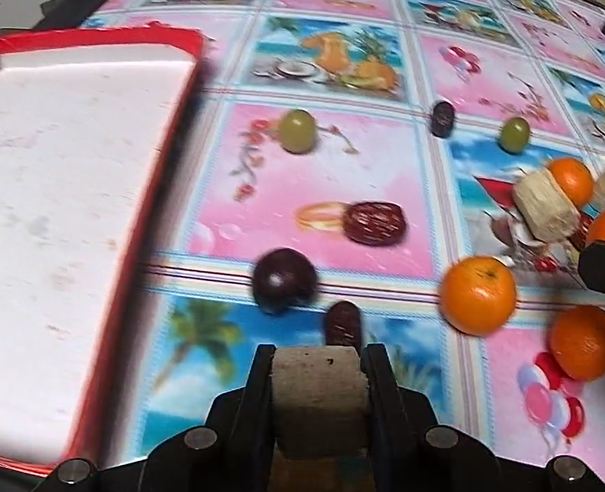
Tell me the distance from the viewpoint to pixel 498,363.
Approximately 17.8 cm
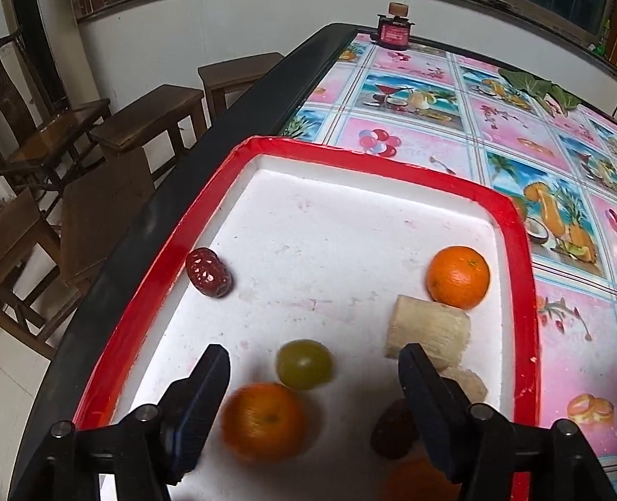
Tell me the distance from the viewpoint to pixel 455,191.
Approximately 20.7 cm
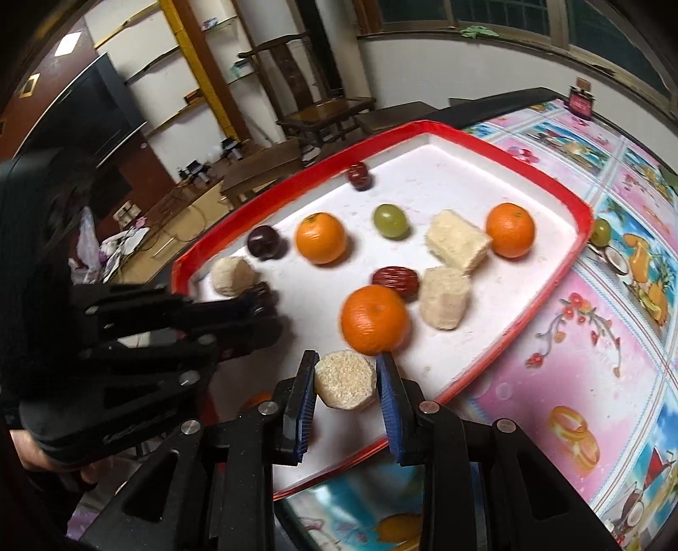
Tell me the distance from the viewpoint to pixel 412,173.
Approximately 22.7 cm
